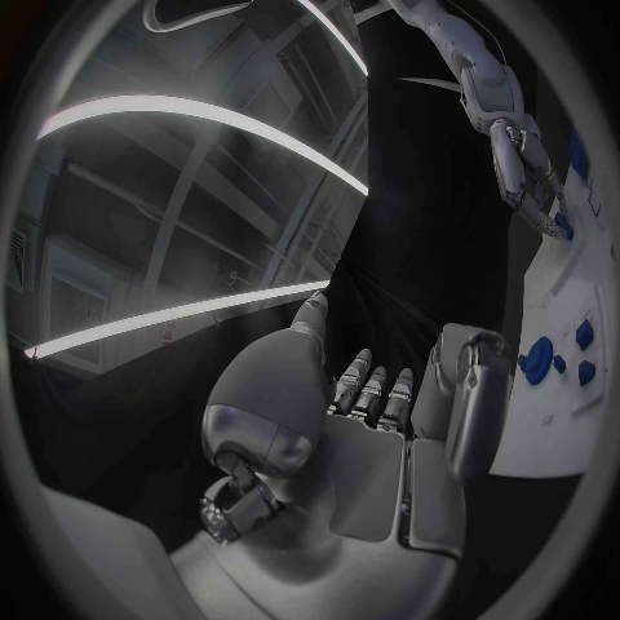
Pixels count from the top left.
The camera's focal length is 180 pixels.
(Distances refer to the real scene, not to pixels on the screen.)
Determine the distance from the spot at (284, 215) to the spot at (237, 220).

Roughly 0.8 metres.

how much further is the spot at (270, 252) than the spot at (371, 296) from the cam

Roughly 1.3 metres.

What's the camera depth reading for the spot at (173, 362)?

Roughly 0.7 metres.

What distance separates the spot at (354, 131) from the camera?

Roughly 2.4 metres.

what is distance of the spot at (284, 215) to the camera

Roughly 2.5 metres.

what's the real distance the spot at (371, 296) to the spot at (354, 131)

Roughly 2.7 metres.

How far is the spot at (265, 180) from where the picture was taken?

Roughly 2.1 metres.

